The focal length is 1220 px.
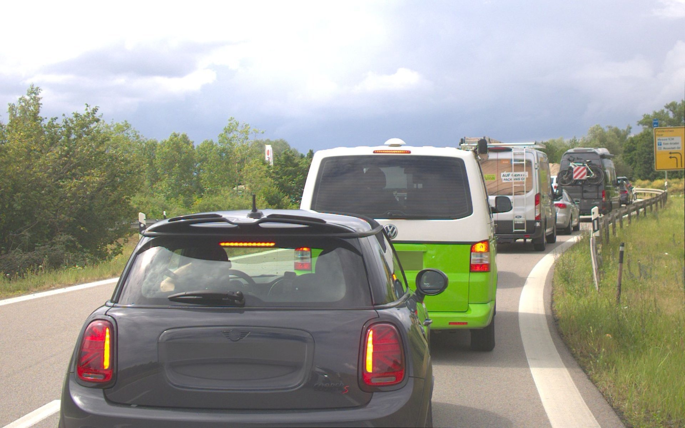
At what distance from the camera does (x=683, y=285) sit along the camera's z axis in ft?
62.8

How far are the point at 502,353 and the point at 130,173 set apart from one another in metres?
23.4

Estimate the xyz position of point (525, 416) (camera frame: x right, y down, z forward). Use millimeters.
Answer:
(1266, 1403, 8350)

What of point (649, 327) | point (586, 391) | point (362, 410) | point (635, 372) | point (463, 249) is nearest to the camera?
point (362, 410)

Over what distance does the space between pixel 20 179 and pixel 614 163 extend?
25.6 m

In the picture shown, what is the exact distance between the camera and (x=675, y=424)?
8.09 meters

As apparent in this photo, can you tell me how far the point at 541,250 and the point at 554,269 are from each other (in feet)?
20.2

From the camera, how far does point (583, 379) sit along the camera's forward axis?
10026mm

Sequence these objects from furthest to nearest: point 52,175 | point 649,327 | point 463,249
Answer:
point 52,175 → point 649,327 → point 463,249

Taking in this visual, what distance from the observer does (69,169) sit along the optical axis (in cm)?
3171

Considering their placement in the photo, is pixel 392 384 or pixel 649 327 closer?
pixel 392 384

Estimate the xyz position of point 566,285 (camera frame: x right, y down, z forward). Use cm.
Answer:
(356, 117, 1919)

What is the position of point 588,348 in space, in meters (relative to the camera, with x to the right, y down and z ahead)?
(2.43, 1.36, 11.96)

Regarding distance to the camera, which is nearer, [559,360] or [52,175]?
[559,360]

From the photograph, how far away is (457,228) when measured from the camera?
35.2 feet

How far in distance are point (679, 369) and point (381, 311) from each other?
5336mm

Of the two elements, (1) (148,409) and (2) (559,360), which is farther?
(2) (559,360)

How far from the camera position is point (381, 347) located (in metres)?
5.30

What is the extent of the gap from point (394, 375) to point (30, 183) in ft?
86.0

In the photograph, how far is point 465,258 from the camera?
35.3 feet

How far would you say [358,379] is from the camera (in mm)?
5268

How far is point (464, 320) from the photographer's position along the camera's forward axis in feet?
35.1

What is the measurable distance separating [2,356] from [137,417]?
6.48 metres
